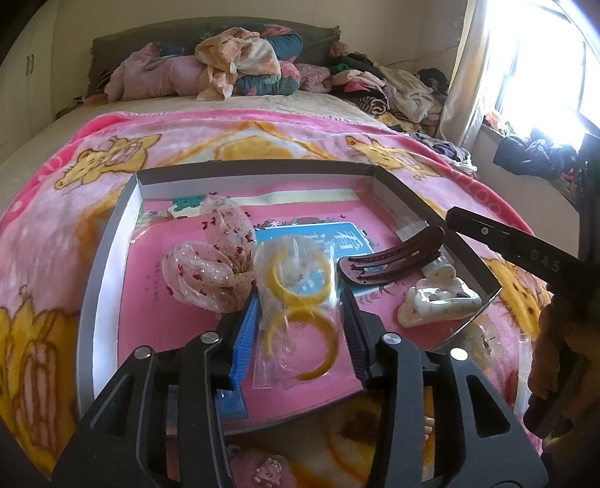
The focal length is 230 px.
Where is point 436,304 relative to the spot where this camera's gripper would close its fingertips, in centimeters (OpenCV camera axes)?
(9.6, 1.1, 0.6)

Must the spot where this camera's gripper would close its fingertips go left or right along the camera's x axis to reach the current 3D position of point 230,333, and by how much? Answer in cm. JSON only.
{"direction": "left", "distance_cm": 2.6}

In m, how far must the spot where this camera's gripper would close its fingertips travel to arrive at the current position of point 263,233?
0.083

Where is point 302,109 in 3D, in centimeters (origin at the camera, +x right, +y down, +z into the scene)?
(1.2, -47.8, 76.4)

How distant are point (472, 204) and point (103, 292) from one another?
55.3 cm

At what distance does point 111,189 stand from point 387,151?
537mm

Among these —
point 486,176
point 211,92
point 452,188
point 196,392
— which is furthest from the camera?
point 486,176

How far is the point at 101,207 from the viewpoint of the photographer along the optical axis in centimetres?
18.7

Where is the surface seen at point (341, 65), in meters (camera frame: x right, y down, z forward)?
(0.307, -1.263, 1.315)

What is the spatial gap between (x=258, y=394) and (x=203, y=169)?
0.209 metres

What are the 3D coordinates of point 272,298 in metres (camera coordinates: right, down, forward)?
(-0.013, 0.029, 0.109)

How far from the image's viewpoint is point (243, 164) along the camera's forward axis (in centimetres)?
23.5

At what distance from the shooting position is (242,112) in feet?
1.680

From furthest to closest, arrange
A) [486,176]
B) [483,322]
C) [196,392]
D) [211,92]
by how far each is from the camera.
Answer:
1. [486,176]
2. [211,92]
3. [483,322]
4. [196,392]

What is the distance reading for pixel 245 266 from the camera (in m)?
0.137

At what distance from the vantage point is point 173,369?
0.061 meters

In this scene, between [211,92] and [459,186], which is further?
[211,92]

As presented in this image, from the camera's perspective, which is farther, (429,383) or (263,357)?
(263,357)

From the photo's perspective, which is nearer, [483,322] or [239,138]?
[483,322]

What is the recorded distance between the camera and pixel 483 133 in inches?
48.31

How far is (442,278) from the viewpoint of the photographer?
0.502 ft

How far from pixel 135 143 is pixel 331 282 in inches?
16.92

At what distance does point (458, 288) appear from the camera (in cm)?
15.2

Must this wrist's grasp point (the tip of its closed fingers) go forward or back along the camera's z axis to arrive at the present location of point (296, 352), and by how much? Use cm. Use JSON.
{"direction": "back", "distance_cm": 2.9}

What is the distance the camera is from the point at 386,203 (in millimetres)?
284

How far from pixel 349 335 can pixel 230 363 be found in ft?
0.163

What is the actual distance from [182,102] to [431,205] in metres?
0.924
